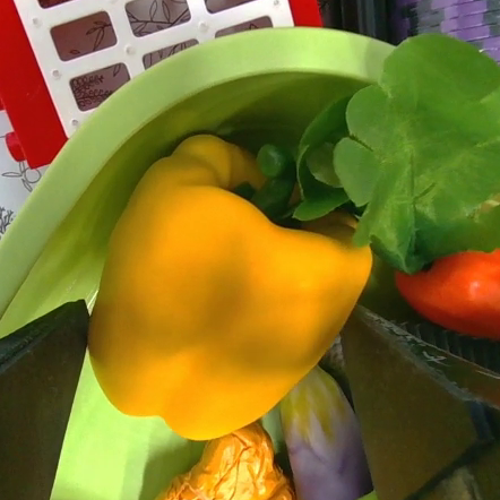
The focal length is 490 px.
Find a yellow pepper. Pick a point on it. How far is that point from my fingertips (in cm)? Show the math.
Where the fingertips would meet: pixel (212, 314), depth ≈ 14.9 cm
Yellow pepper: pixel (229, 293), depth ≈ 11.1 cm
Forward = object depth - fingertip depth = 11.1 - 14.9 = -3.8 cm
Right of the fingertips ≈ 0.4 cm
Down from the fingertips ≈ -0.9 cm
Total distance = √(forward² + right² + down²) = √((-3.8)² + 0.4² + (-0.9)²) = 3.9 cm
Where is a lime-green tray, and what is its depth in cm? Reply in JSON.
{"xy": [242, 88], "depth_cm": 10.4}
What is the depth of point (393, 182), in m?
0.112
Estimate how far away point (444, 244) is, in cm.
14.6
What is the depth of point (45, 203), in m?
0.102
